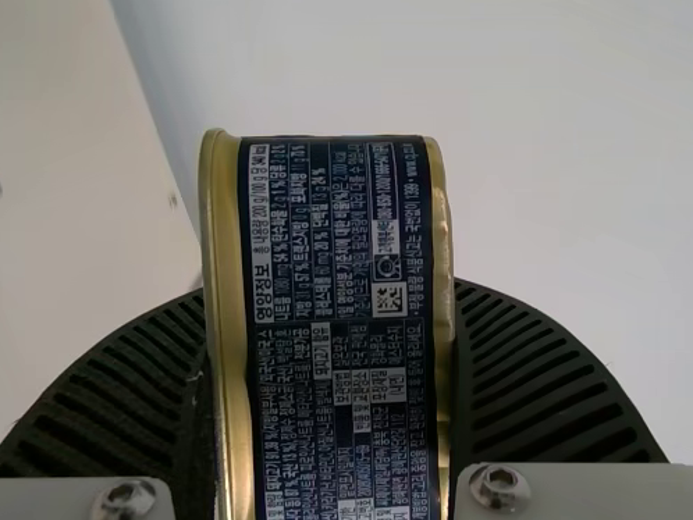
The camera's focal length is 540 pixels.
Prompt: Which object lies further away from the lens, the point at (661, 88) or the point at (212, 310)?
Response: The point at (661, 88) is the farther one.

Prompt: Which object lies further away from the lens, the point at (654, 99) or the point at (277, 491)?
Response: The point at (654, 99) is the farther one.

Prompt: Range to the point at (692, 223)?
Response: It's 55.3 cm away.

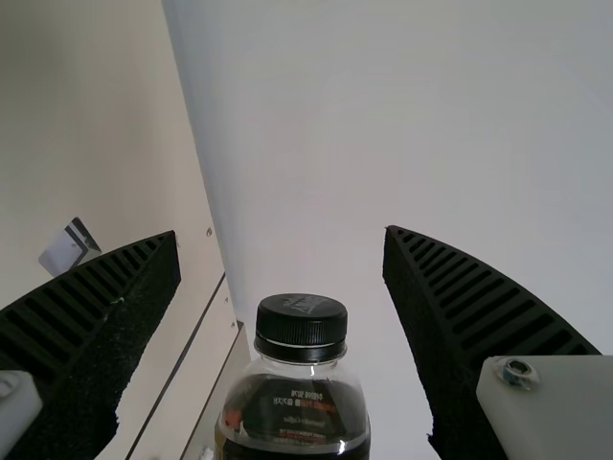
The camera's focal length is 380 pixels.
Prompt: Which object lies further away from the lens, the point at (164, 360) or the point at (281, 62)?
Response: The point at (164, 360) is the farther one.

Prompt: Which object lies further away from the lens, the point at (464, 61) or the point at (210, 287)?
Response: The point at (210, 287) is the farther one.

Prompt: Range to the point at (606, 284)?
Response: It's 52.5 cm away.

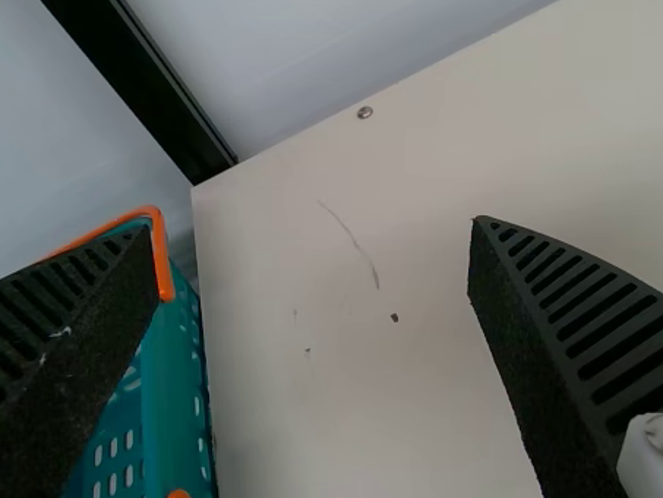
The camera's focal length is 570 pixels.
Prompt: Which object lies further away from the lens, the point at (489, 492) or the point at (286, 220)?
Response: The point at (286, 220) is the farther one.

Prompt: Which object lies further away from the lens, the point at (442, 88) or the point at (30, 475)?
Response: The point at (442, 88) is the farther one.

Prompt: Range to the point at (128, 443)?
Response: It's 37.5 cm away.

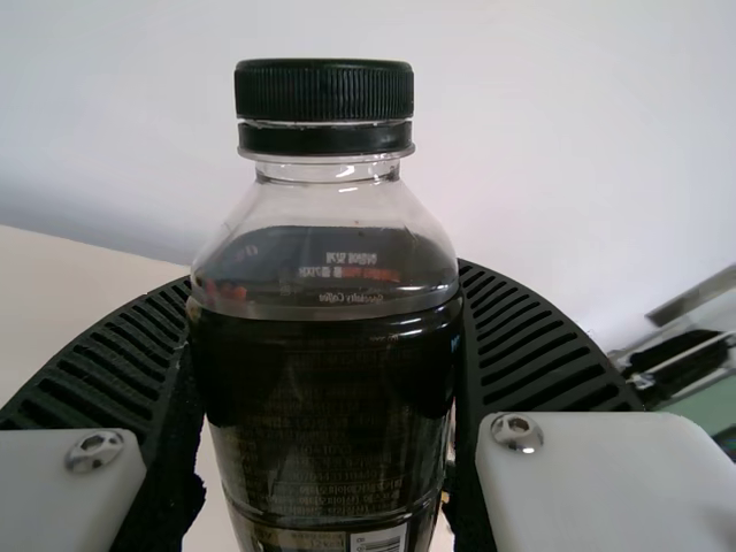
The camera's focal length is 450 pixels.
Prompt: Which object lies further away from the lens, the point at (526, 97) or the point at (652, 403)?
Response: The point at (652, 403) is the farther one.

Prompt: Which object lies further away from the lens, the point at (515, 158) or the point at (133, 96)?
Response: The point at (515, 158) is the farther one.

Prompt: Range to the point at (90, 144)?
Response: It's 53.8 cm away.

